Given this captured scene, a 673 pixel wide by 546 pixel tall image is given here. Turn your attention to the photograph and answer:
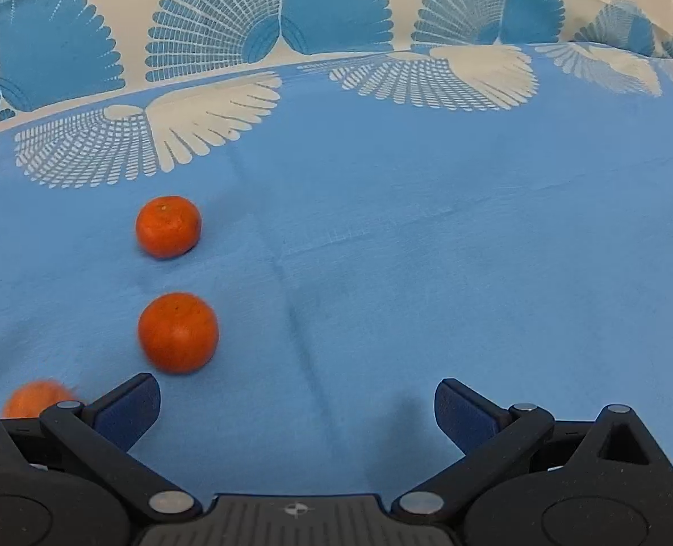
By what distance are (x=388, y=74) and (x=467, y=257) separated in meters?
0.248

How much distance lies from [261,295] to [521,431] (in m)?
0.152

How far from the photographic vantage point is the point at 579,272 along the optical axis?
219 mm

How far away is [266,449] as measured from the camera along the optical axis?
0.157 m

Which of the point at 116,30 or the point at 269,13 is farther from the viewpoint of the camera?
the point at 269,13

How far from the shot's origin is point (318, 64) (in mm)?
401

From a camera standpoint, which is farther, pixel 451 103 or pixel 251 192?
pixel 451 103

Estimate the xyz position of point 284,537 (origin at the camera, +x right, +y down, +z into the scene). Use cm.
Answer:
(-0.6, 3.6, 4.9)

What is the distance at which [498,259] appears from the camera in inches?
8.88

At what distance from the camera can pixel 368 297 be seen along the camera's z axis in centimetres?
20.8

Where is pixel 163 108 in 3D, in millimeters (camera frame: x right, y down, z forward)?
(-156, -153, 347)

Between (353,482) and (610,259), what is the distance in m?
0.204

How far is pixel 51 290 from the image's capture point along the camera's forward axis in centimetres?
21.0

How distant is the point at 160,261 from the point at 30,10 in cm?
32.1

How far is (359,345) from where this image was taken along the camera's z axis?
7.48 inches

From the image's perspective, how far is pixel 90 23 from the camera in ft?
1.014

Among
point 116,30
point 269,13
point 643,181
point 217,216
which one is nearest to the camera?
point 217,216

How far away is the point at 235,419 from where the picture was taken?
6.51 inches

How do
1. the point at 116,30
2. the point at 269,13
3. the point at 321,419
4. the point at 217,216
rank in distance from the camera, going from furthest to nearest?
1. the point at 269,13
2. the point at 116,30
3. the point at 217,216
4. the point at 321,419

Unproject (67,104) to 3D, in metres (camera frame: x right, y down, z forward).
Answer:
(-0.267, -0.174, 0.341)

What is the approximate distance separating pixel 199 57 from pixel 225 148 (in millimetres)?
158

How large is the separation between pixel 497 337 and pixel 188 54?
0.380 metres

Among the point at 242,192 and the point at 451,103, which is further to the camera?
the point at 451,103
